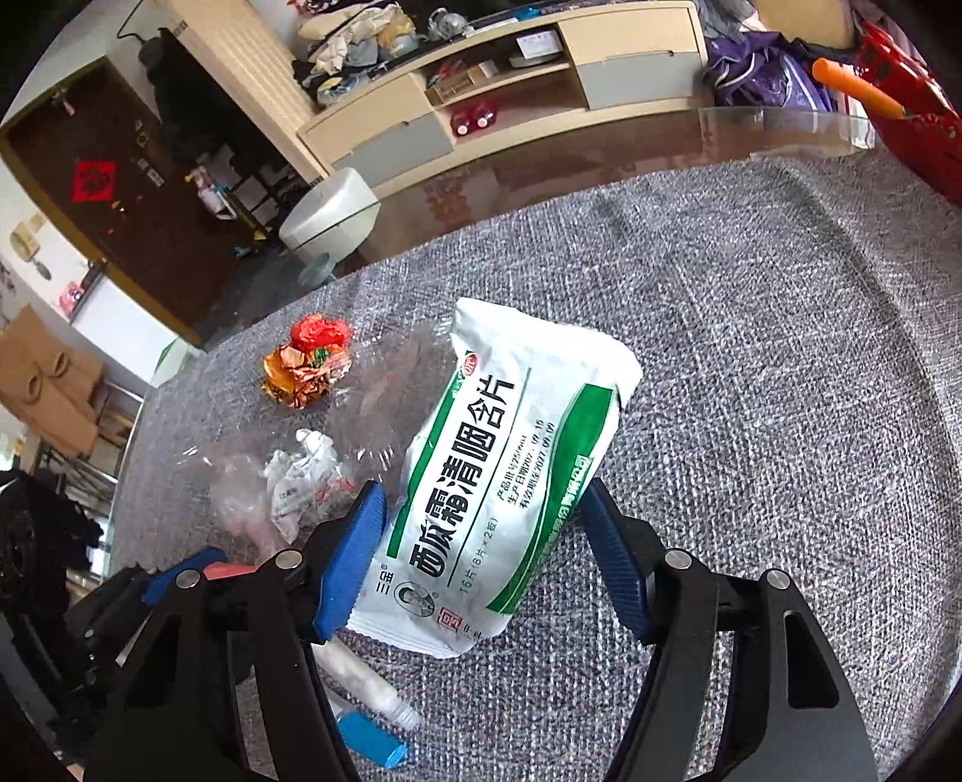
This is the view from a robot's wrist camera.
Can the hand, opened 30 millimetres, get around the green-and-white medicine packet? Yes or no?
Answer:
no
